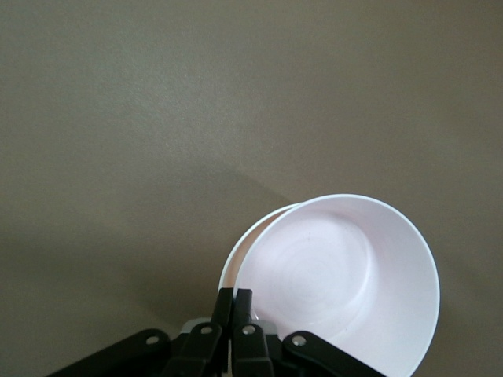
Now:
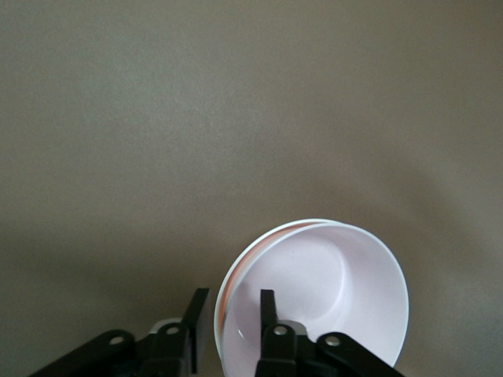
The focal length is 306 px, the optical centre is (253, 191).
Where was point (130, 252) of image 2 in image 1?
[144, 228]
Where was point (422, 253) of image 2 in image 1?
[426, 225]
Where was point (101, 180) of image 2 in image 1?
[115, 160]
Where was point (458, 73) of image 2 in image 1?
[456, 49]
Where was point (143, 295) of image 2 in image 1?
[158, 270]
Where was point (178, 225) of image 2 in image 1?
[189, 202]
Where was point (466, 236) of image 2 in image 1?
[469, 208]
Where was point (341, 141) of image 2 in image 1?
[343, 118]
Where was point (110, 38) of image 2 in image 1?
[119, 24]
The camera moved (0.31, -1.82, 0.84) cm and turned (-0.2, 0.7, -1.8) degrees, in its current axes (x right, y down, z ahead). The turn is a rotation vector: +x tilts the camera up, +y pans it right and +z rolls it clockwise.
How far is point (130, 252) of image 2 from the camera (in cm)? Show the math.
Same point in image 1: (144, 228)
Lens distortion: small
With the camera's turn undone = (144, 228) rotated by (0.2, -0.7, 1.8) degrees = (139, 224)
Shift in y = 224 - 252 = -28 px
Pixels from centre = 224 - 191 = 33 px
Depth = (focal length * move down - pixels from centre * move ahead) / shift = (306 * (-1.82) - 33 * 0.84) / (-28) = (-556.92 - 27.72) / (-28) = -584.64 / (-28) = 20.9 cm
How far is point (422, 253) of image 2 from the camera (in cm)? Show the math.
Same point in image 1: (426, 225)
Lens distortion: small
With the camera's turn undone = (426, 225) rotated by (0.2, -0.7, 1.8) degrees = (420, 229)
Shift in y = 229 - 253 = -24 px
Pixels from centre = 229 - 191 = 38 px
Depth = (focal length * move down - pixels from centre * move ahead) / shift = (306 * (-1.82) - 38 * 0.84) / (-24) = (-556.92 - 31.92) / (-24) = -588.84 / (-24) = 24.5 cm
